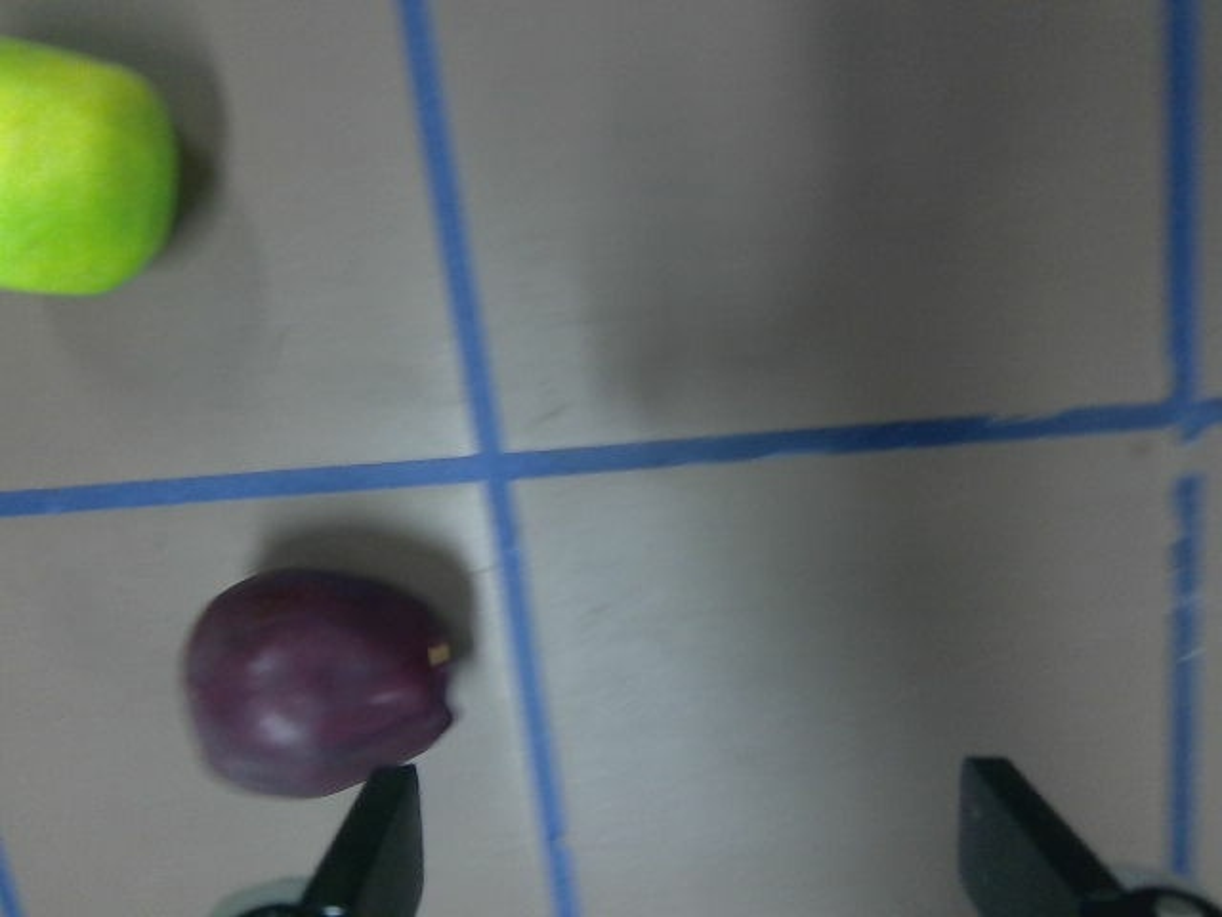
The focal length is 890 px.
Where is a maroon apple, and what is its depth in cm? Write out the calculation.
Location: (316, 667)
Edges: (186, 682), (445, 682)
Size in the image = 445 − 186 = 259 px
True size ≈ 8.1 cm
Depth = focal length × true size ÷ size in the image = 890 × 8.1 ÷ 259 = 27.8 cm
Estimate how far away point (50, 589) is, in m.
0.34
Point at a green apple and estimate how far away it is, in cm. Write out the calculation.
Location: (86, 132)
Edges: (88, 58), (88, 293)
Size in the image = 293 − 58 = 235 px
True size ≈ 6.7 cm
Depth = focal length × true size ÷ size in the image = 890 × 6.7 ÷ 235 = 25.4 cm
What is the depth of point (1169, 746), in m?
0.33
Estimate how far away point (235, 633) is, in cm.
27.9
